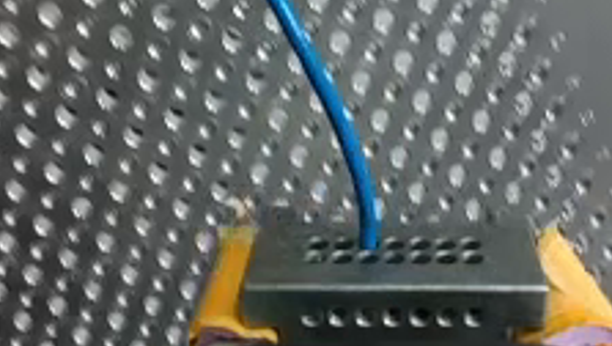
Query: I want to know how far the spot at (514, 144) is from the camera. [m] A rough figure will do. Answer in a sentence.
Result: The distance from the camera to the spot at (514, 144) is 0.36 m.
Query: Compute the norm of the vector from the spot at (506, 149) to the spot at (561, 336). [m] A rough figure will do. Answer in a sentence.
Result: The distance from the spot at (506, 149) to the spot at (561, 336) is 0.26 m.
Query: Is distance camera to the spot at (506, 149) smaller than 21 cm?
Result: no
